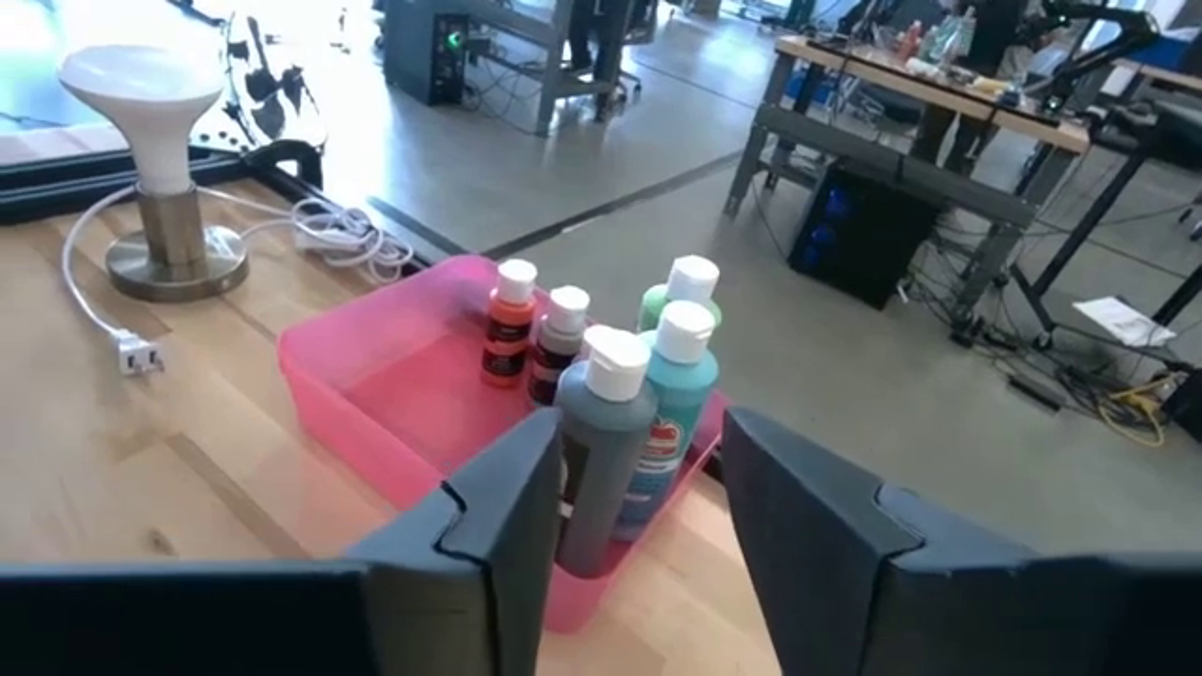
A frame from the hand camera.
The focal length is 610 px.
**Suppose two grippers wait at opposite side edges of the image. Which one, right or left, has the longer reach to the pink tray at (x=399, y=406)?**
right

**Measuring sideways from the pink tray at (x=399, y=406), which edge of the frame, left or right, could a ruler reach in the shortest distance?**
left

